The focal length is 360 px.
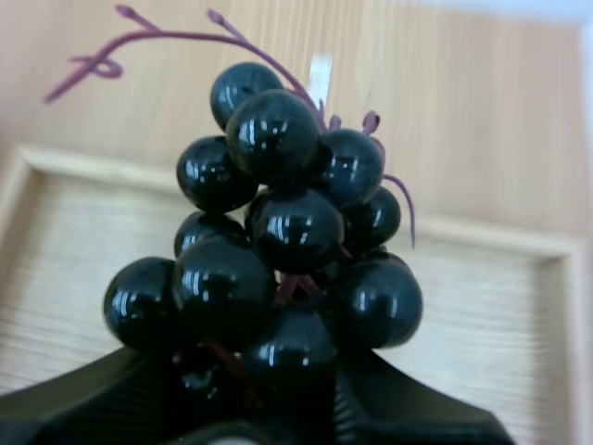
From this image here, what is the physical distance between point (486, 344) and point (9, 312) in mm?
211

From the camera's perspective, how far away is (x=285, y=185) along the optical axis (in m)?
0.09

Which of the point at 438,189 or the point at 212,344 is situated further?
the point at 438,189

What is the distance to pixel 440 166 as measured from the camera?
0.19 meters

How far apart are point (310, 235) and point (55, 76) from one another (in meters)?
0.20

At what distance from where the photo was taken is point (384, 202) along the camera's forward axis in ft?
0.34

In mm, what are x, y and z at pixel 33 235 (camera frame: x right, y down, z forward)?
(-123, 5, 165)

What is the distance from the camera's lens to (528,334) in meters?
0.16

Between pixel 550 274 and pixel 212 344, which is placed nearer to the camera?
pixel 212 344

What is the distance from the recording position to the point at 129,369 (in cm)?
7.6

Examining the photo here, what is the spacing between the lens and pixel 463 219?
18.2cm

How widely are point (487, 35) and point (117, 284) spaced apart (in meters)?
0.24

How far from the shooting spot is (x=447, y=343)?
15.9cm

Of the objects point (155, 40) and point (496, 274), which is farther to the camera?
point (155, 40)

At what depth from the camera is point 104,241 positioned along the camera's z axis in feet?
0.54

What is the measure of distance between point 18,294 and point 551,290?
240 mm

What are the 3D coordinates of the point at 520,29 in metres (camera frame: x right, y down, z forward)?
(0.132, -0.118, 0.212)

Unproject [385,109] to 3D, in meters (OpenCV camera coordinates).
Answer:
(0.048, -0.064, 0.197)

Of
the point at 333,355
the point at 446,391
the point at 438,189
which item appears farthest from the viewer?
the point at 438,189

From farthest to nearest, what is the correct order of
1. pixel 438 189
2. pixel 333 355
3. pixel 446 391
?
pixel 438 189
pixel 446 391
pixel 333 355

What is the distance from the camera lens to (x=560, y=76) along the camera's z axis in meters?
0.20

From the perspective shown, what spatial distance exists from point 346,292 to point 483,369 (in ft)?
0.35

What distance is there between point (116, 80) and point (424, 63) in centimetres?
17.4
